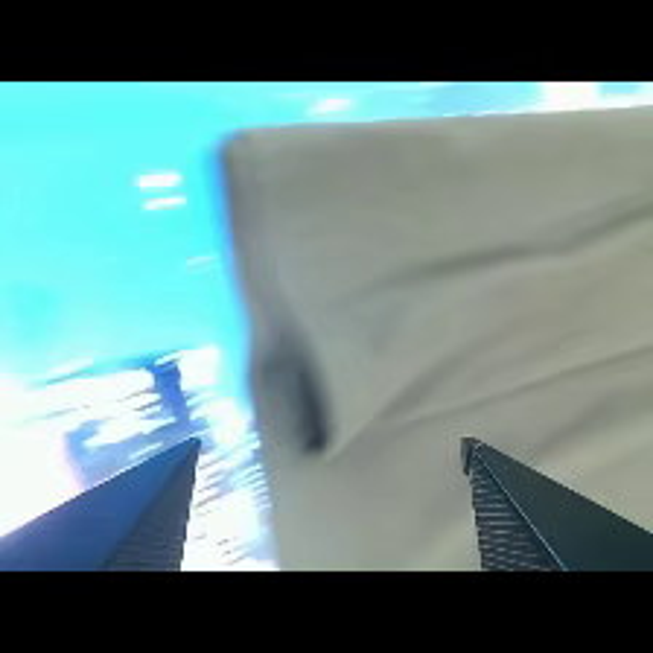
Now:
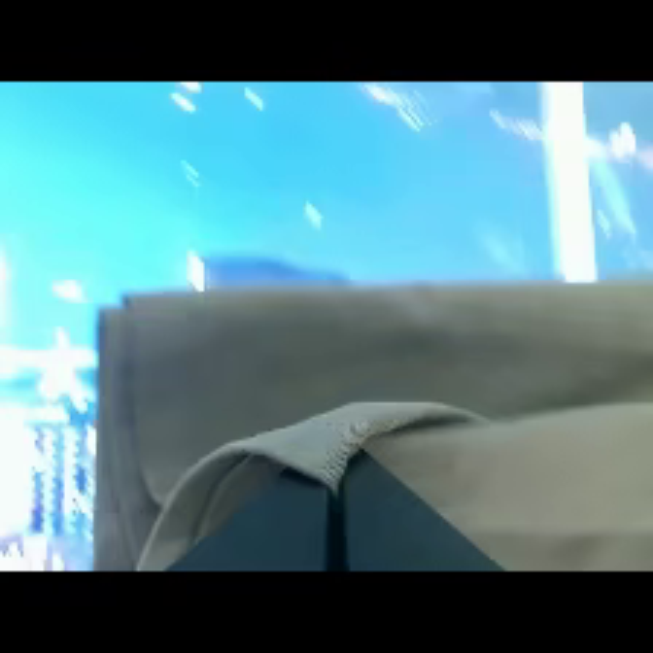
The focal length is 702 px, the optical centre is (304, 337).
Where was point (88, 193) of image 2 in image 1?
[131, 320]
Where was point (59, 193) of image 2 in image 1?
[108, 328]
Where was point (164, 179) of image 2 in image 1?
[187, 286]
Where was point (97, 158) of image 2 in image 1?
[130, 288]
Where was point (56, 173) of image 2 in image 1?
[101, 312]
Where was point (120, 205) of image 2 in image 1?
[158, 321]
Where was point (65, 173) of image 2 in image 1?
[108, 309]
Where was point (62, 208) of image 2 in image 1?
[114, 339]
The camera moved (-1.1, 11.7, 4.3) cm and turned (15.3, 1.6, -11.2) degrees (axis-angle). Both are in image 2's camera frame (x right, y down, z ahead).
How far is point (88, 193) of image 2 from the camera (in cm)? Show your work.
Same point in image 1: (131, 320)
Lens distortion: small
Without the rotation = (131, 320) rotated by (-15.3, -1.6, 11.2) degrees = (94, 473)
Shift in y = 473 - 193 = 280 px
Pixels from centre = 473 - 337 = 136 px
Depth = (focal length · move down - pixels from centre · move ahead) / shift = (702 · 11.7 - 136 · 4.3) / 280 = (8213.4 - 584.8) / 280 = 7628.6 / 280 = 27.2 cm
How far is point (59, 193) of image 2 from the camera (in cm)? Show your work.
Same point in image 1: (108, 328)
Lens distortion: small
Without the rotation = (108, 328) rotated by (-15.3, -1.6, 11.2) degrees = (68, 477)
Shift in y = 477 - 193 = 284 px
Pixels from centre = 477 - 337 = 140 px
Depth = (focal length · move down - pixels from centre · move ahead) / shift = (702 · 11.7 - 140 · 4.3) / 284 = (8213.4 - 602) / 284 = 7611.4 / 284 = 26.8 cm
